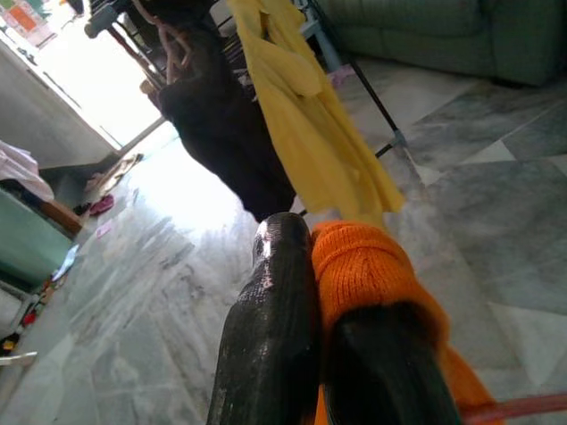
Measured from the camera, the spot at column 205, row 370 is 108.9 centimeters away.
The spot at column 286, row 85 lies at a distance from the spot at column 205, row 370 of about 88.5 centimeters.
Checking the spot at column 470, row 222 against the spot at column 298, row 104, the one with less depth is the spot at column 298, row 104.
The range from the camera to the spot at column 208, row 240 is 152.5 centimeters.
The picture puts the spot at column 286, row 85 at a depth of 56.1 centimeters.
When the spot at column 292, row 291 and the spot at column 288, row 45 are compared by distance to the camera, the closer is the spot at column 292, row 291.
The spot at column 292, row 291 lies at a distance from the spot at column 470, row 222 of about 101.7 centimeters.
